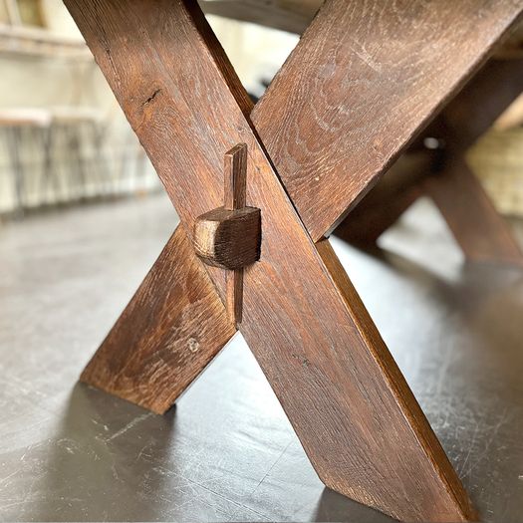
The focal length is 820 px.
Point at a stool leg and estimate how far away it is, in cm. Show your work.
Location: (17, 168)
Edge pixels: (13, 127), (21, 216)
Size in pixels = √((21 − 13)² + (216 − 127)²) = 89 px
Real size ≈ 48.0 cm
Distance from the camera = focal length × real size ÷ size in pixels = 820 × 48.0 ÷ 89 = 442.2 cm
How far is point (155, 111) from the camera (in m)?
1.583
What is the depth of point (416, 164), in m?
3.113
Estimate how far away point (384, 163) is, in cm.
137.0
